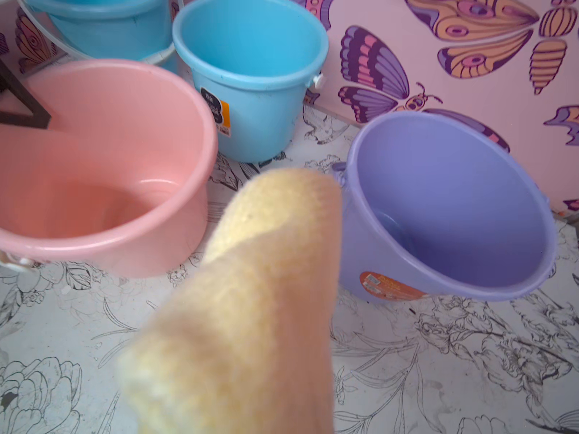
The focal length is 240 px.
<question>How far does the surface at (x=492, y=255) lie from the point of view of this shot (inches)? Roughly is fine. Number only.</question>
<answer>11</answer>
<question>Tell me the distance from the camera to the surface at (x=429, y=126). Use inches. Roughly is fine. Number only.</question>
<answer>12</answer>
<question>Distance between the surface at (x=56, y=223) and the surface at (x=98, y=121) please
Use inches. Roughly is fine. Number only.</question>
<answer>5</answer>
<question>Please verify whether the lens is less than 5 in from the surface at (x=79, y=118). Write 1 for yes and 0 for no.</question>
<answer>0</answer>
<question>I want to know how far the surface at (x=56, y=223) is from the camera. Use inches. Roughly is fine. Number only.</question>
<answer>10</answer>
